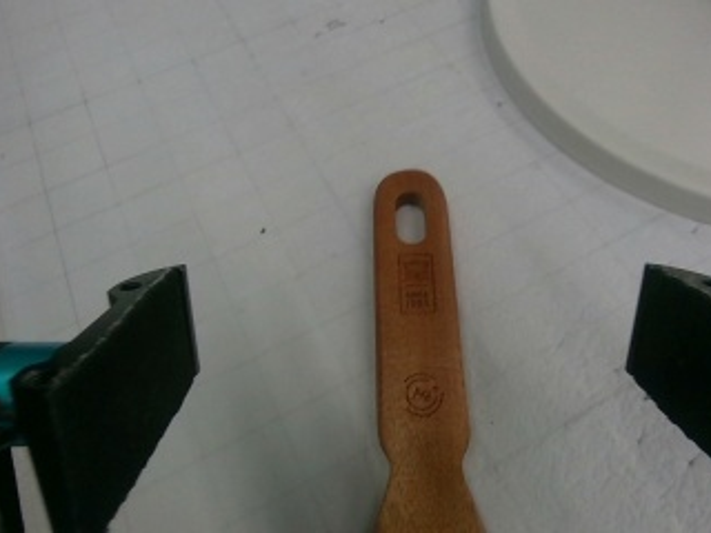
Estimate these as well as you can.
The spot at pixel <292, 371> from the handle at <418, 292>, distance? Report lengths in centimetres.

4.5

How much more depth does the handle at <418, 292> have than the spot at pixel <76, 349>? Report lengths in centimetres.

8.0

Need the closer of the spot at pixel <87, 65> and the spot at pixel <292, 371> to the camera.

spot at pixel <292, 371>

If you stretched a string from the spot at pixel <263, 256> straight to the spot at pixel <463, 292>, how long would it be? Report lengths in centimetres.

6.6

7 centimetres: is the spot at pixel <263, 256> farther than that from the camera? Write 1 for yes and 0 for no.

1

